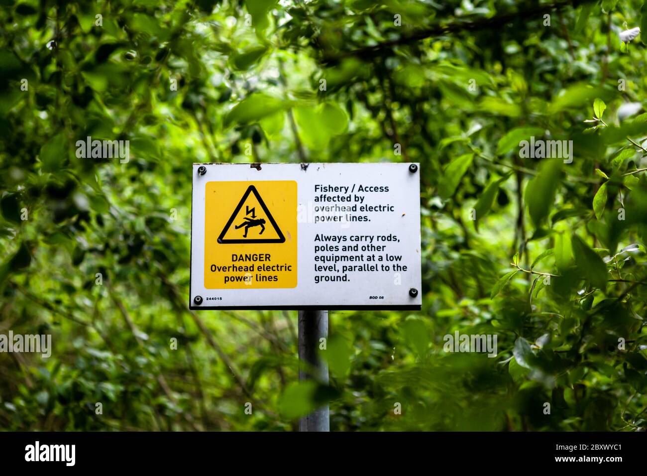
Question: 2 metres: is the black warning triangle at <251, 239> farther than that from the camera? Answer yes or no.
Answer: no

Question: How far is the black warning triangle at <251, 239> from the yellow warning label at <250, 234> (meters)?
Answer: 0.01

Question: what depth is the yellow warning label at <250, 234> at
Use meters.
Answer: 1.33

